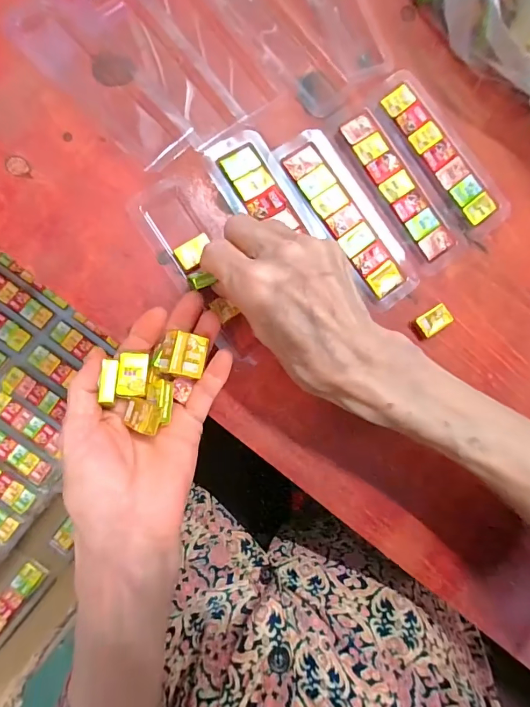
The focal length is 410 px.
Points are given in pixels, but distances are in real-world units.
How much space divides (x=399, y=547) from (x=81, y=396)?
239 mm

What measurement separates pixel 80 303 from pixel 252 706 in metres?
0.290

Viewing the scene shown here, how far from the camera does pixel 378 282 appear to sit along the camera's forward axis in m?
0.299

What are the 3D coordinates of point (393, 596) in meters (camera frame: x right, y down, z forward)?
(0.103, 0.195, 0.331)

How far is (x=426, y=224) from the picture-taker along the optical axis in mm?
308

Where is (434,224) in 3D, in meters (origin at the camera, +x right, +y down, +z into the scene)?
(0.126, -0.097, 0.309)

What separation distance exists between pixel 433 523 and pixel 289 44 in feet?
1.206

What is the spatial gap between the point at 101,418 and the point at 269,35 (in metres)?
0.293

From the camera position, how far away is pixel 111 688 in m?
0.229

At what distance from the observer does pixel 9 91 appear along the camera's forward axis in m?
0.277

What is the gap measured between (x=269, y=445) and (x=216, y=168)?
0.196 m

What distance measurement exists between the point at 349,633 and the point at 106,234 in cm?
33.4

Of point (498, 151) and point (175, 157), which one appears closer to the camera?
point (175, 157)

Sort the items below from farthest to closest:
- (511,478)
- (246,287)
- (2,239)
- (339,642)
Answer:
(339,642) → (2,239) → (511,478) → (246,287)

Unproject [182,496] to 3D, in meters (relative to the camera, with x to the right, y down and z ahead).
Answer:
(-0.045, 0.078, 0.225)

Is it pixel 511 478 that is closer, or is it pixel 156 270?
pixel 511 478

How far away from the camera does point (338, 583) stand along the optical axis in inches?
13.40

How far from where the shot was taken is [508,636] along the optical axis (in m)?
0.310

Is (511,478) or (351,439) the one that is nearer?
(511,478)

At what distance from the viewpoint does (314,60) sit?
0.306m

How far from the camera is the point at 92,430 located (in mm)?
222

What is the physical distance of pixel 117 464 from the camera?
0.217 meters

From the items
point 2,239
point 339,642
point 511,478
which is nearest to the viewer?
point 511,478
